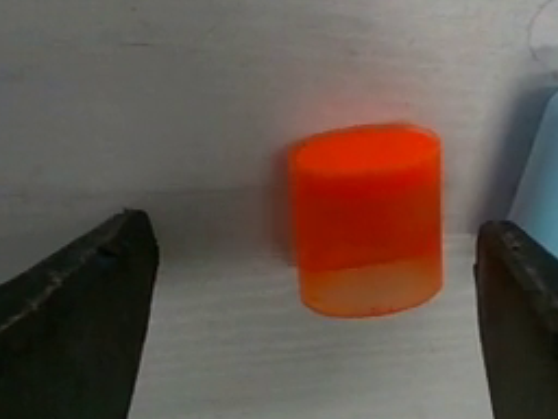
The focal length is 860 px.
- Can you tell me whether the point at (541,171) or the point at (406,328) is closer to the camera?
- the point at (541,171)
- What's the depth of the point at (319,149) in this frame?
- 14.5cm
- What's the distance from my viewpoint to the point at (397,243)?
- 14.8cm
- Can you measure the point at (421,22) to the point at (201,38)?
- 3.7cm
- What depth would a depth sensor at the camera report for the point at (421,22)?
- 14.1cm
